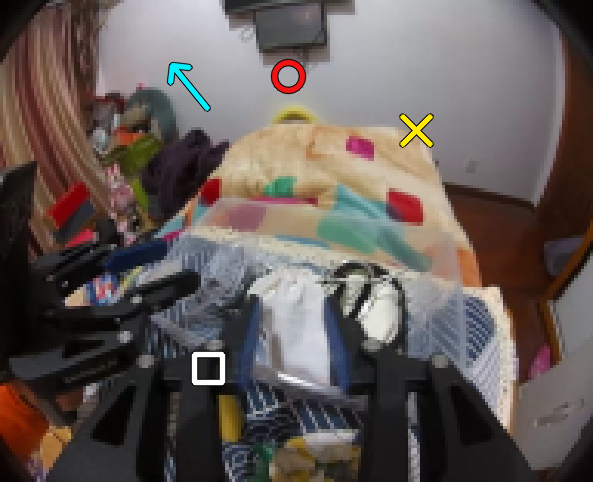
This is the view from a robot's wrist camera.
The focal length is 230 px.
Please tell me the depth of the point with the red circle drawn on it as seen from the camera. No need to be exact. Maybe 44 inches.
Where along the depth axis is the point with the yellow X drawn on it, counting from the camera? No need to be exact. It's 46 inches away.
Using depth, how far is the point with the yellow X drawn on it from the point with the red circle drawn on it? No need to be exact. Best guess: 34 inches.
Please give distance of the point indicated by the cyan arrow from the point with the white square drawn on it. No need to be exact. Around 73 inches.
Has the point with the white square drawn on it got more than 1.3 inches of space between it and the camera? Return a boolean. True
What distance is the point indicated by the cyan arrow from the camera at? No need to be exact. Estimated at 42 inches.
